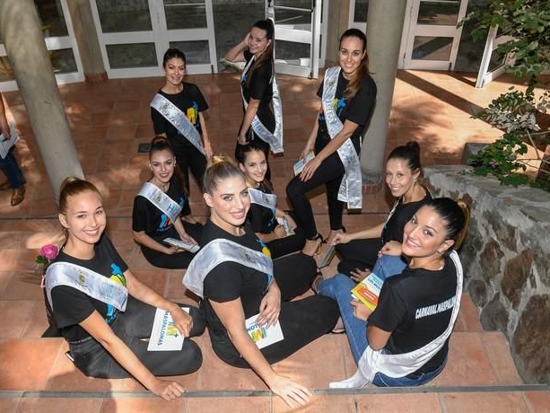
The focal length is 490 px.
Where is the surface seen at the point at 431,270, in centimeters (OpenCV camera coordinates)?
(71, 29, 222)

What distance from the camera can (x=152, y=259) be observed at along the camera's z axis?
3633mm

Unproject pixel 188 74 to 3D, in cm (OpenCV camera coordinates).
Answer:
(-130, -199, 743)

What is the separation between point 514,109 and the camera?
332 cm

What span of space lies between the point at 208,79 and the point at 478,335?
5615mm

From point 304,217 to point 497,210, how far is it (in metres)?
1.33

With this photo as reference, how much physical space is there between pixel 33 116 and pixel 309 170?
2352 millimetres

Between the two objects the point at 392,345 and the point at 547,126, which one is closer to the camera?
the point at 392,345

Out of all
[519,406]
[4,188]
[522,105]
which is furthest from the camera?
[4,188]

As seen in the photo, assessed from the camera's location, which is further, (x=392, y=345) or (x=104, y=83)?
(x=104, y=83)

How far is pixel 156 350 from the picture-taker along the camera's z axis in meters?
2.57

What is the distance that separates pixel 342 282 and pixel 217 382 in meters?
0.89

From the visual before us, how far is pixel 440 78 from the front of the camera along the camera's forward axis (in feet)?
23.8

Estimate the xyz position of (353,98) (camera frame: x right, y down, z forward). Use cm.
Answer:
(55, -75, 341)

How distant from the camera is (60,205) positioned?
2372 millimetres

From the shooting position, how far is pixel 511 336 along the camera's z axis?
2.77 m

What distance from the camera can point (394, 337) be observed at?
7.59 ft

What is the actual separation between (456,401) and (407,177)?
1.25m

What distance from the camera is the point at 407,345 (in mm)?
2298

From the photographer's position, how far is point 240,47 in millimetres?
4267

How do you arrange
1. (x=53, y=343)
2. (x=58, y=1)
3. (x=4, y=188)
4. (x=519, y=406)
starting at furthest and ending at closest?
(x=58, y=1), (x=4, y=188), (x=53, y=343), (x=519, y=406)

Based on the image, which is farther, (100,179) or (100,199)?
(100,179)

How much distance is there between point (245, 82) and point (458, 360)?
2666 millimetres
